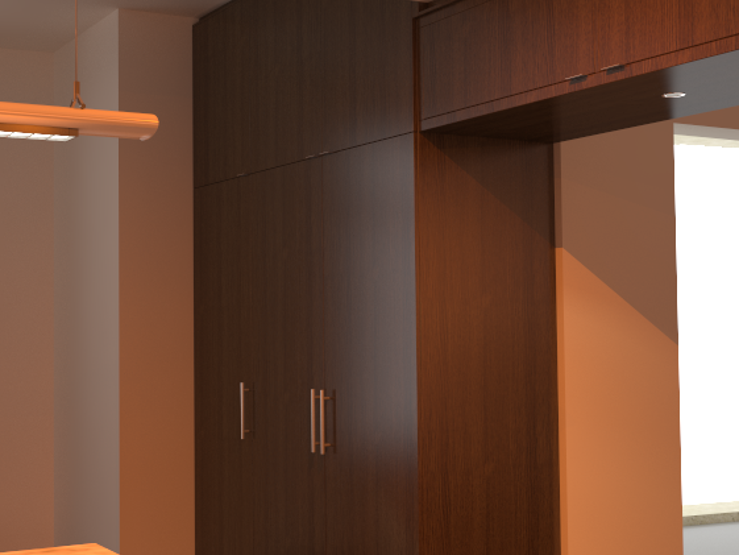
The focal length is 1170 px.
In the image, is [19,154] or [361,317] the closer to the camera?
[361,317]

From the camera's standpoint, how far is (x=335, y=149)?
15.2ft

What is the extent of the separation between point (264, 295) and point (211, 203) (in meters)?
0.71

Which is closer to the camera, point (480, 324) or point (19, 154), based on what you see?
point (480, 324)

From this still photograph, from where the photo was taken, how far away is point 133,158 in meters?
5.63

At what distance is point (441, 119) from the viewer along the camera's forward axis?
4050mm

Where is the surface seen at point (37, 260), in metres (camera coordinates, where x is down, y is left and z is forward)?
(-0.10, 1.85, 6.41)

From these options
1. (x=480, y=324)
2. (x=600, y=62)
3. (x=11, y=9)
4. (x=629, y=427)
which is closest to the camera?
(x=600, y=62)

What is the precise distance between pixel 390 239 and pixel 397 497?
3.06ft

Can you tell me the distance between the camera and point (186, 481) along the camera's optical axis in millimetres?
5717

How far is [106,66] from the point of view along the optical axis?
5.75 m

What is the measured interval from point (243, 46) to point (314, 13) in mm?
657

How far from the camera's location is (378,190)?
4.35m

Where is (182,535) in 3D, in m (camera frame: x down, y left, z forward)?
(1.27, 0.92, 5.69)

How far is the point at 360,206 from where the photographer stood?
14.6 ft

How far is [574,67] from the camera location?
349 centimetres

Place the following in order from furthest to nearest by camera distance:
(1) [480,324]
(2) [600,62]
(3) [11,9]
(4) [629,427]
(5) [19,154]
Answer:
(5) [19,154] → (3) [11,9] → (4) [629,427] → (1) [480,324] → (2) [600,62]

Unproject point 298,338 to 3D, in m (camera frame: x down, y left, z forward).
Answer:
(0.25, 0.30, 4.86)

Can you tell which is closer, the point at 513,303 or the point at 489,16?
the point at 489,16

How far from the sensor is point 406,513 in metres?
4.18

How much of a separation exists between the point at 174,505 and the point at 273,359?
1127 millimetres

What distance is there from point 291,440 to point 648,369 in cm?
147

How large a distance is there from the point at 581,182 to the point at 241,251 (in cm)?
162
